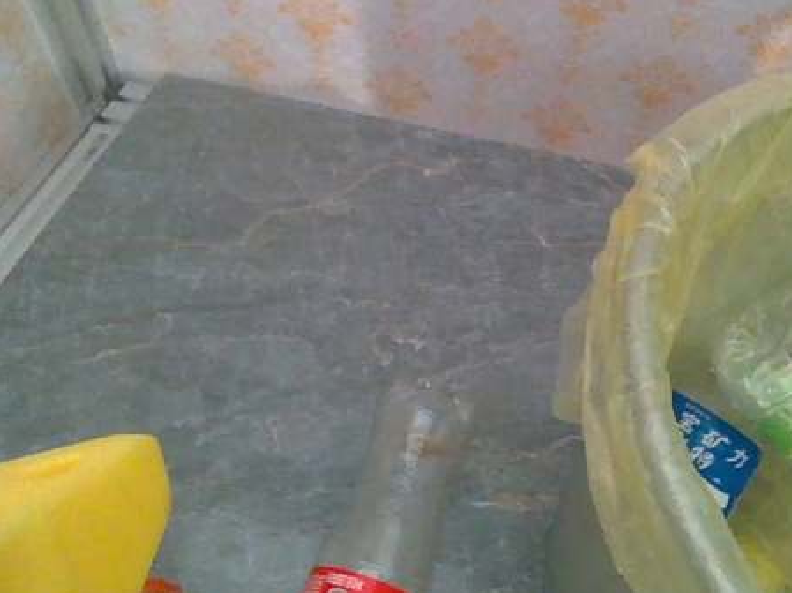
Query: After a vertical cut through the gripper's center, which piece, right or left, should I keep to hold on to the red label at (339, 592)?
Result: left
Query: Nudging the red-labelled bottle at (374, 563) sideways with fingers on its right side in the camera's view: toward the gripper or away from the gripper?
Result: away from the gripper
